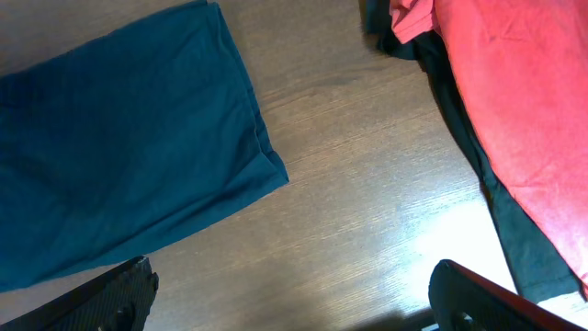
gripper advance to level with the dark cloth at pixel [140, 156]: 28.5 cm
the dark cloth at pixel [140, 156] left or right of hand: Left
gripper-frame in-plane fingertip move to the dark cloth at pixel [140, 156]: 20.0 cm to the left, then 8.1 cm down
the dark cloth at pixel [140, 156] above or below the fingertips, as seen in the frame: Above
